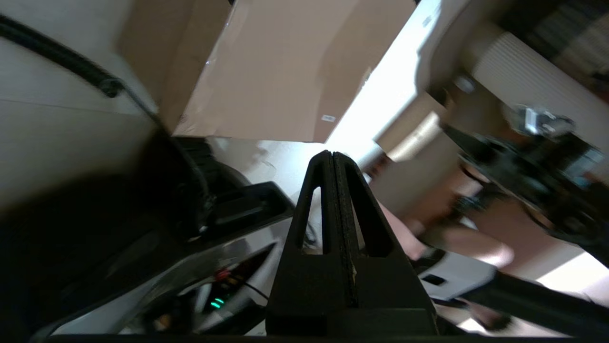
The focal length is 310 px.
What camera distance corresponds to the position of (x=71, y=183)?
0.467m

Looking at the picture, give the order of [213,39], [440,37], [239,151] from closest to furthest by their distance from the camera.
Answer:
1. [213,39]
2. [239,151]
3. [440,37]

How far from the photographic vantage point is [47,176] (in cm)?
43.4

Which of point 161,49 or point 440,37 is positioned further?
point 440,37

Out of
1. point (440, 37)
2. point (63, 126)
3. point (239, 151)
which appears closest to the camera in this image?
point (63, 126)

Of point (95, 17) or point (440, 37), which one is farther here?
point (440, 37)

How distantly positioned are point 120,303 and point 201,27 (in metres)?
0.321

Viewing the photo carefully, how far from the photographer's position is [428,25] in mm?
819

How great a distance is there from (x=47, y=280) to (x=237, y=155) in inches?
16.05

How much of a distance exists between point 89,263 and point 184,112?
221 millimetres

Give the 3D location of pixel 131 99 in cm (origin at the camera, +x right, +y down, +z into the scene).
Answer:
(-24.4, -10.7, 43.2)

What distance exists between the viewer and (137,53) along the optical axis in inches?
14.33

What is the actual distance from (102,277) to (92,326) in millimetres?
57

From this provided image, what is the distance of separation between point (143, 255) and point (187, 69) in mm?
225

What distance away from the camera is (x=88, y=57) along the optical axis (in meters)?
0.359

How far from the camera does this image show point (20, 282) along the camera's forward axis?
1.167ft

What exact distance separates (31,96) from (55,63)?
0.173 feet

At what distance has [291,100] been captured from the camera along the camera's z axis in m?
0.453

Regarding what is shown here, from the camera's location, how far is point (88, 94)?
1.276ft

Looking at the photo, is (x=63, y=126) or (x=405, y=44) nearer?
(x=63, y=126)

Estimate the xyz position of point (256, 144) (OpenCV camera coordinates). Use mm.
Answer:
(-111, -73, 715)

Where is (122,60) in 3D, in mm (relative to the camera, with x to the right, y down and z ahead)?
(-229, -146, 387)

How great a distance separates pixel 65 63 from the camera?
12.71 inches
